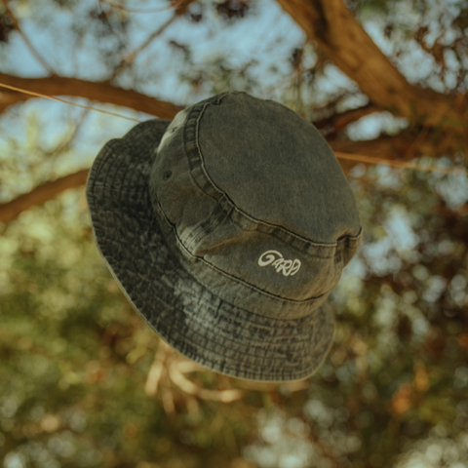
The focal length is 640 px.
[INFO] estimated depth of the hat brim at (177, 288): 60 centimeters.
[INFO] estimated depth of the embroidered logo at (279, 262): 57 centimeters.
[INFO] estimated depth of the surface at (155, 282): 60 centimeters.
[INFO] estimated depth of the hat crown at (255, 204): 55 centimeters.
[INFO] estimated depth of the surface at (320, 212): 58 centimeters.
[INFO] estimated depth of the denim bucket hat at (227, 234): 55 centimeters.
